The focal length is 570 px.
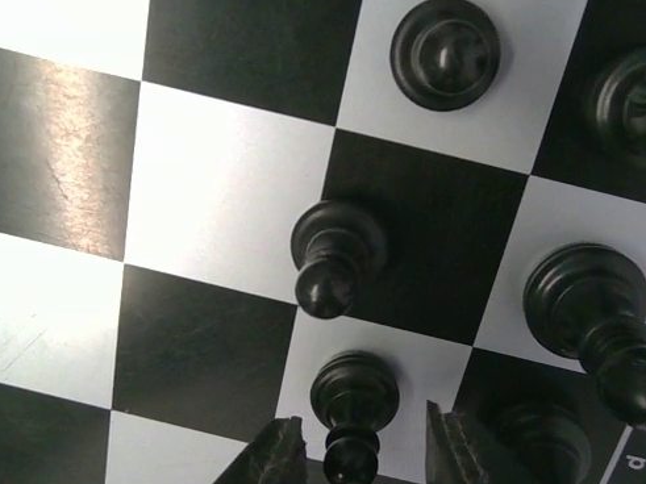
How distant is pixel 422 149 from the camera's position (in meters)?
0.088

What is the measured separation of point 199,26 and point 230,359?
5.7cm

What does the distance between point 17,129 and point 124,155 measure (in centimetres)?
1.8

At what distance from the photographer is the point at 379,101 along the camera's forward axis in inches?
3.42

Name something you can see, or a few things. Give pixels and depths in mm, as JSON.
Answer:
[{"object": "bishop", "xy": [595, 308], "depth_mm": 77}, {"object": "black pawn", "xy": [354, 404], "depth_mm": 96}]

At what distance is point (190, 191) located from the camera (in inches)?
3.77

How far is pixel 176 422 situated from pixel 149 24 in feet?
0.236

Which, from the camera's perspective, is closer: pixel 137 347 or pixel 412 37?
pixel 412 37

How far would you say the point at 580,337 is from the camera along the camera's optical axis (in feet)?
0.250

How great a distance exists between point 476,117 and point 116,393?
84 millimetres

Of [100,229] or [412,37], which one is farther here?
[100,229]

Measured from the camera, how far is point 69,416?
0.114 metres

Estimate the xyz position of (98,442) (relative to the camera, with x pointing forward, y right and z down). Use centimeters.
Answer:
(11.5, -4.5, 4.0)

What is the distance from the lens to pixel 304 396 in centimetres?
10.5

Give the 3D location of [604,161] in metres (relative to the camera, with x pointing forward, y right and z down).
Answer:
(0.085, 0.044, -0.013)

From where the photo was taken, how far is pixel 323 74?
0.285 ft

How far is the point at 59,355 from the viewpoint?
4.33 inches
